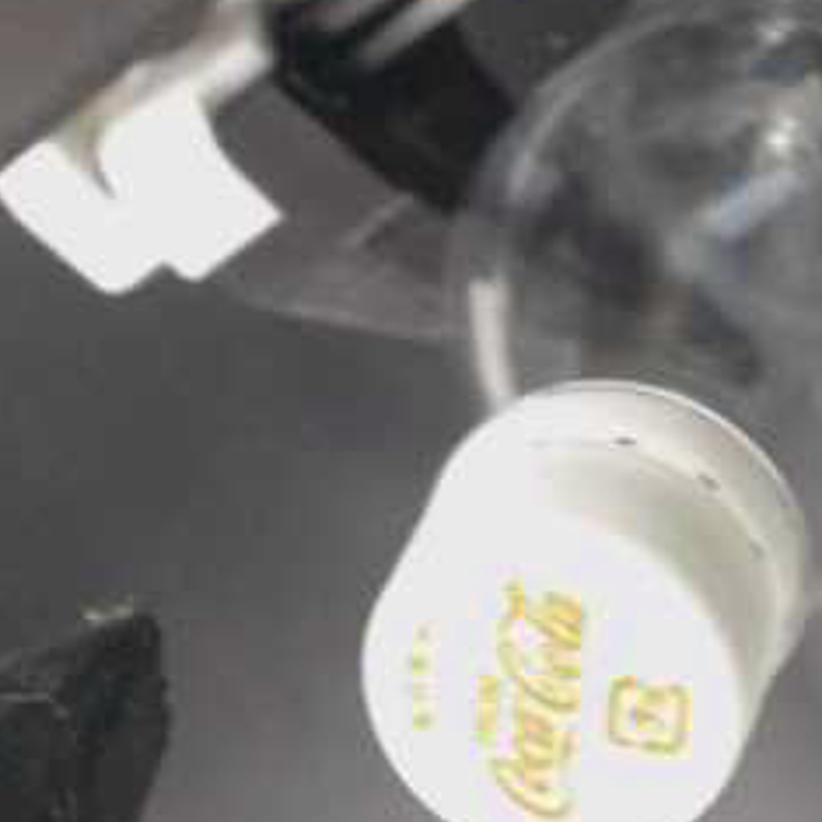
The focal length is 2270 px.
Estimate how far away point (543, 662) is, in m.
0.176
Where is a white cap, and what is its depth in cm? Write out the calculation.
Location: (582, 624)
Edge pixels: (409, 534), (764, 708)
Apparent size = √((764 - 409)² + (708 - 534)²) = 395 px
Real size ≈ 3.1 cm
Depth = focal length × real size / apparent size = 2270 × 3.1 / 395 = 17.8 cm
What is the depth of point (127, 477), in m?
0.425
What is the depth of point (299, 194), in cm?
27.4
